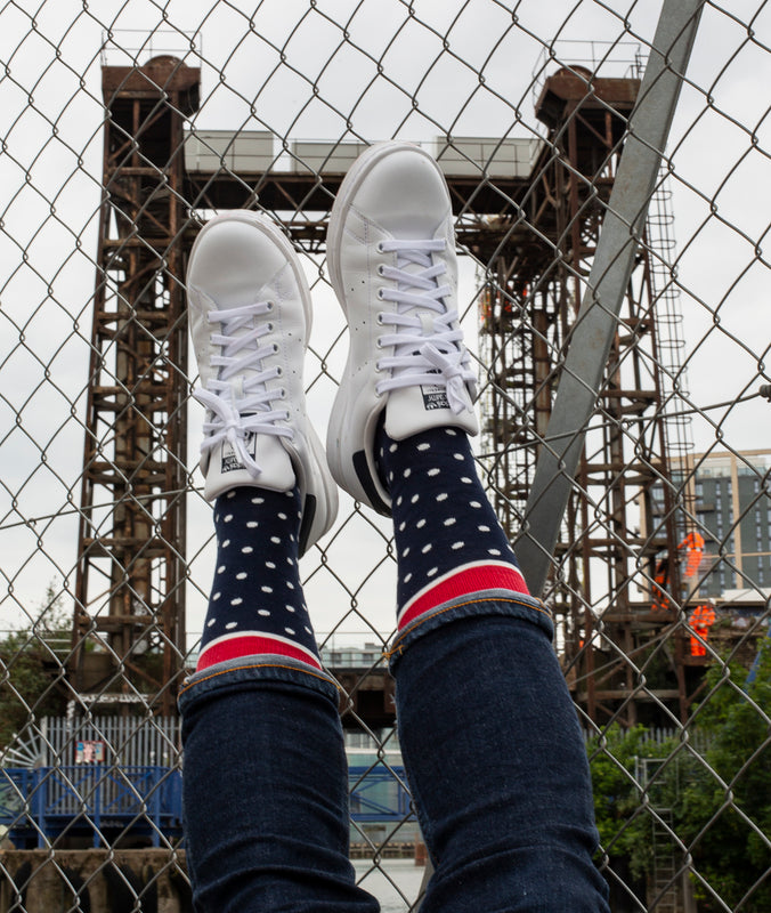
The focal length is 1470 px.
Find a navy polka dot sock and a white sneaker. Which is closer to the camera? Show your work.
Navy polka dot sock: pixel (443, 523), depth ~ 103.6 cm
White sneaker: pixel (395, 313), depth ~ 121.0 cm
Comparison: 103.6 < 121.0
Closer: navy polka dot sock
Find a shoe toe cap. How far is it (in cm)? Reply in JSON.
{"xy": [234, 261], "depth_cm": 129.7}
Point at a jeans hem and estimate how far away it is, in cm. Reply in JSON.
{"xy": [472, 611], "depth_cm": 97.5}
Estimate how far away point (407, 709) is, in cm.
97.5
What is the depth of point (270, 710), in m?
1.00
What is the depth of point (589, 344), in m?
1.23
